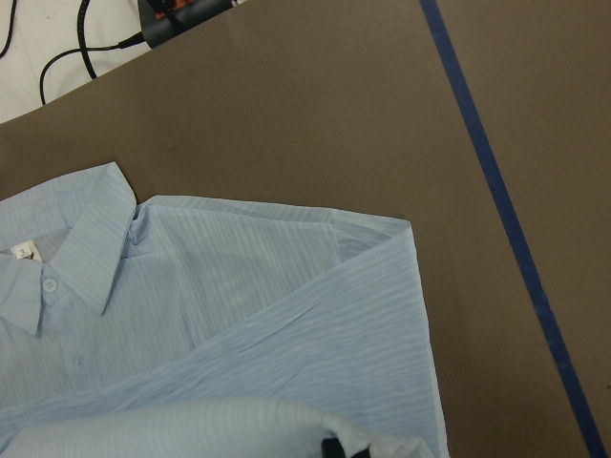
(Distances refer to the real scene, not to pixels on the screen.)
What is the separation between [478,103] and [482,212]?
7.4 centimetres

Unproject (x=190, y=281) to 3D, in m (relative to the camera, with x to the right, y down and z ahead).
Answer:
(-0.091, 0.042, 0.346)

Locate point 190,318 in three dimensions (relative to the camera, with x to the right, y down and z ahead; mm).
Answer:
(-91, 71, 347)

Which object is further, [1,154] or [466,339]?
[1,154]

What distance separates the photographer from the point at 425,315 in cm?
29.8

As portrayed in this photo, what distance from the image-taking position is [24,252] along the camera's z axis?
0.377 meters

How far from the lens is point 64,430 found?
0.195 m

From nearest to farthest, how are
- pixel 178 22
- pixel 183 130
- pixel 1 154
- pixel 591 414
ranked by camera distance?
1. pixel 591 414
2. pixel 183 130
3. pixel 1 154
4. pixel 178 22

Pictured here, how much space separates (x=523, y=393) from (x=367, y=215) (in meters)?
0.160

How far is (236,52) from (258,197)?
0.370 feet

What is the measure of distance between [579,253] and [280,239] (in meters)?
0.204

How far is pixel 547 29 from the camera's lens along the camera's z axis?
0.955ft

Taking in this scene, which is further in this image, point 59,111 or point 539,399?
point 59,111

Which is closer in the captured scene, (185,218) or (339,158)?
(339,158)

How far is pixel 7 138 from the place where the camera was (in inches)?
14.88

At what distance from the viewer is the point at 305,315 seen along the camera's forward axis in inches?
12.86

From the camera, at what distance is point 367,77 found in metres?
0.317

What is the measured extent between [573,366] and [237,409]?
23.0 cm

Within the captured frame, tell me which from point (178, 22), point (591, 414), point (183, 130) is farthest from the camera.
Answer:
point (178, 22)

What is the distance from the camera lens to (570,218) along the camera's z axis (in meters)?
0.290

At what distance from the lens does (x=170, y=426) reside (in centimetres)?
19.0

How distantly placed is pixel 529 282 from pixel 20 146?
416mm

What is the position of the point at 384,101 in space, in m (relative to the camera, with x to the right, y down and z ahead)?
(0.055, -0.090, 0.314)
